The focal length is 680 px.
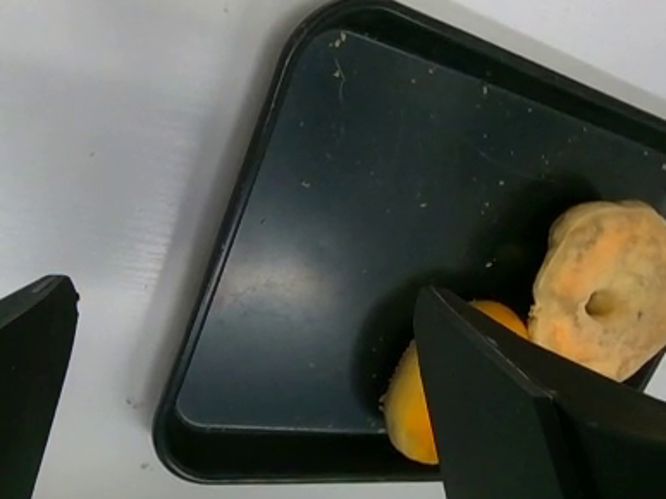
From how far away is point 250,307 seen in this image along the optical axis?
0.326 meters

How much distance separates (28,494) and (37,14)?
0.173 meters

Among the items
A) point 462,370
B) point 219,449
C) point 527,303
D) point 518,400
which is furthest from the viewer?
point 527,303

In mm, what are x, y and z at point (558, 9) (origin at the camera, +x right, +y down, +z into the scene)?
(111, -119, 338)

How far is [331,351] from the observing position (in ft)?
1.196

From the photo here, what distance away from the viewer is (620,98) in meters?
0.386

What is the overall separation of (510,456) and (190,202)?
8.46 inches

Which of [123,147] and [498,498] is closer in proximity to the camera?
[498,498]

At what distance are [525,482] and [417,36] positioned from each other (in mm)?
235

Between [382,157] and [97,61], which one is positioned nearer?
[97,61]

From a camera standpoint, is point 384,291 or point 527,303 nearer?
point 384,291

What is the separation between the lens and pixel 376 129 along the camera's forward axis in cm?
31.7

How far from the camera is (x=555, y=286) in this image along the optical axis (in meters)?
0.374

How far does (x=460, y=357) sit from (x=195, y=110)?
0.186 meters

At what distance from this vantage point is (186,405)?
334mm

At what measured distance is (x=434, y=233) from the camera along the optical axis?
363 mm

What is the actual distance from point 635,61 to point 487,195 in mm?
111

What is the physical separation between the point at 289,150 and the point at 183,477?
162 millimetres

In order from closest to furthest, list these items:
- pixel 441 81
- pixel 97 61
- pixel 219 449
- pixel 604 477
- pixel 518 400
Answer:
1. pixel 604 477
2. pixel 518 400
3. pixel 97 61
4. pixel 441 81
5. pixel 219 449

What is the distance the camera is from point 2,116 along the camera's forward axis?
23.6cm

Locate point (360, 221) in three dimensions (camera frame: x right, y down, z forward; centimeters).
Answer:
(1.3, -1.4, 33.6)

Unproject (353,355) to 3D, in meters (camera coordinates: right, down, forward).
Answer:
(0.010, 0.057, 0.374)

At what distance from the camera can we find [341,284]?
0.348m
